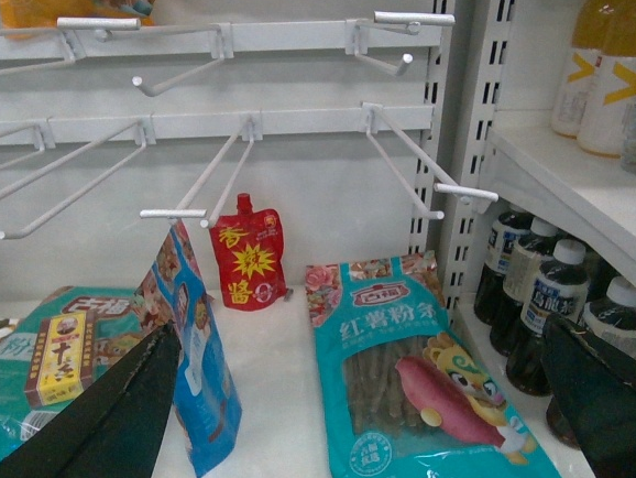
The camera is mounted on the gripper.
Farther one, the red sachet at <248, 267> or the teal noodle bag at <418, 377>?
red sachet
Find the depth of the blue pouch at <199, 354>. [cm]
40.6
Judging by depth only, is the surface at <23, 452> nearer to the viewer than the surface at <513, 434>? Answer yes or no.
Yes.
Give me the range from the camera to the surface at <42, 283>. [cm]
66.6
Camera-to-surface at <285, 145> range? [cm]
58.5
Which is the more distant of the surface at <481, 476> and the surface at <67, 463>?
surface at <481, 476>
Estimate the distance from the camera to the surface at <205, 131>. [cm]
54.3
